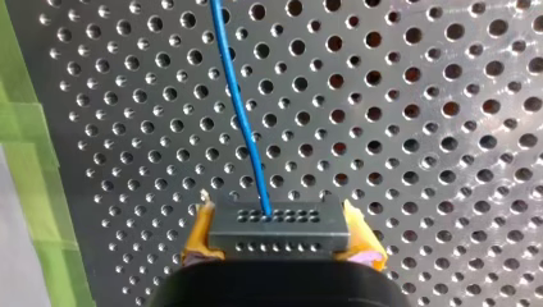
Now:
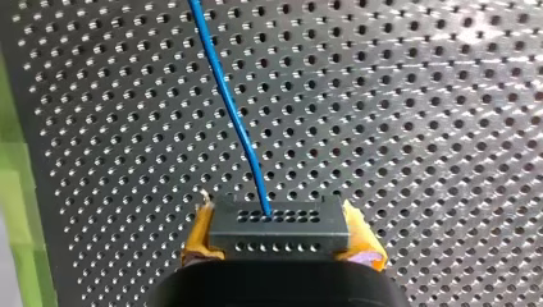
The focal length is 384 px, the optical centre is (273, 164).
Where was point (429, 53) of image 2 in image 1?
out of view
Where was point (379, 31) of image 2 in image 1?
out of view
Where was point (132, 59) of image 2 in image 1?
out of view
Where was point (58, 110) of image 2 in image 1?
[83, 51]
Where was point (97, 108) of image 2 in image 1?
[141, 44]
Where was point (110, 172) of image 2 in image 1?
[162, 143]
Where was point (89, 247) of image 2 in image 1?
[135, 248]
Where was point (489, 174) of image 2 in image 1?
out of view
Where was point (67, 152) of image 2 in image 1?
[99, 115]
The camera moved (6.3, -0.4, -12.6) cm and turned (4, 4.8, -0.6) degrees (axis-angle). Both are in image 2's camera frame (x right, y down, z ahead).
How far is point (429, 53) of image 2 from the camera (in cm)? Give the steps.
Same point in image 1: out of view, so can't triangulate
Estimated depth ≈ 30.7 cm
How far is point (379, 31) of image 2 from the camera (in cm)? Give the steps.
Same point in image 1: out of view, so can't triangulate
Estimated depth ≈ 30.6 cm
